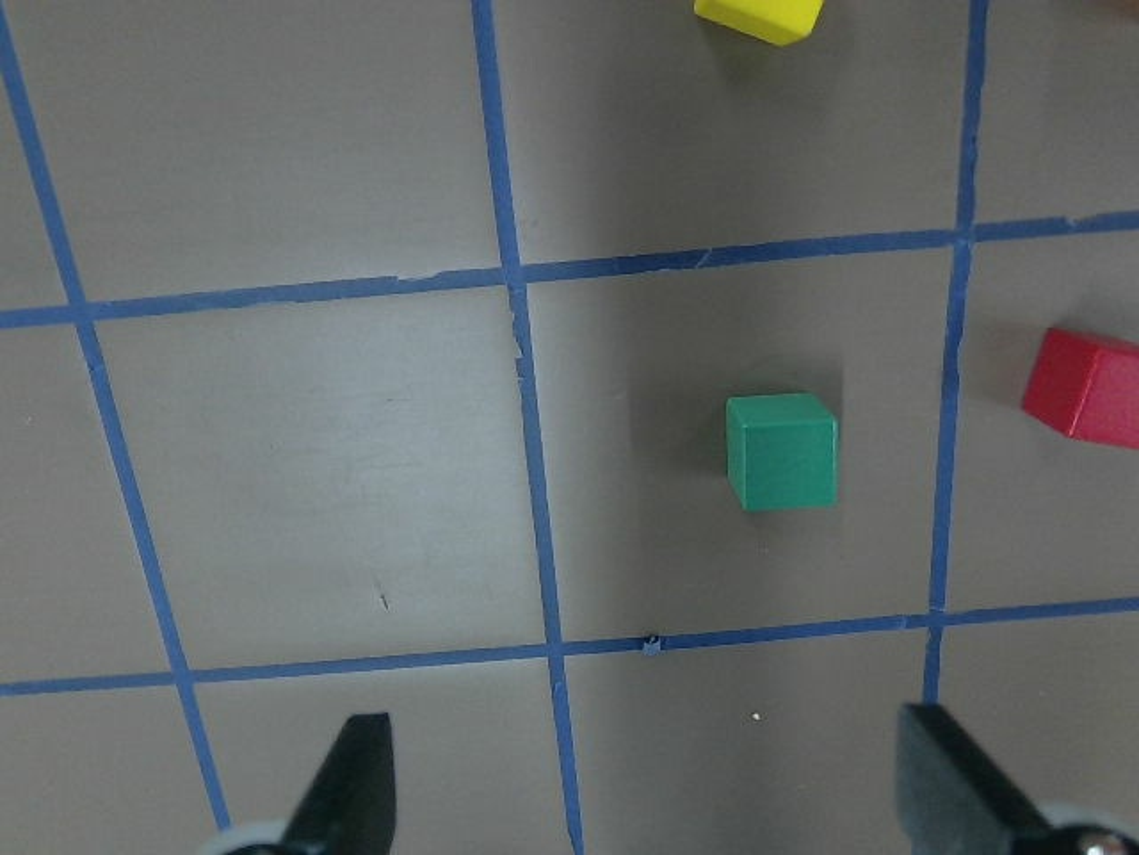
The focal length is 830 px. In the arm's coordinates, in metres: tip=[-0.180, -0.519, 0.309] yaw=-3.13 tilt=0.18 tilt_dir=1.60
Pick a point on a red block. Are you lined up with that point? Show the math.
Red block: pixel (1081, 392)
Where the gripper would land: (597, 370)
Offset right in the picture ≈ 0.247 m
Offset up in the picture ≈ -0.007 m
Picture right, in the arm's axes = (cos(yaw), sin(yaw)) = (cos(-3.13), sin(-3.13)) = (-1.000, -0.012)
Picture up, in the arm's axes = (-sin(yaw), cos(yaw)) = (0.012, -1.000)
Move = offset right · picture right + offset up · picture up = 0.247 · (-1.000, -0.012) + (-0.007) · (0.012, -1.000) = (-0.247, 0.004) m
Goal = tip + move = (-0.180, -0.519) + (-0.247, 0.004) = (-0.427, -0.515) m
Length of the move = √((-0.247)² + 0.004²) = 0.247 m
Lined up (within 0.02 m)? 0.247 ≥ 0.02, so no
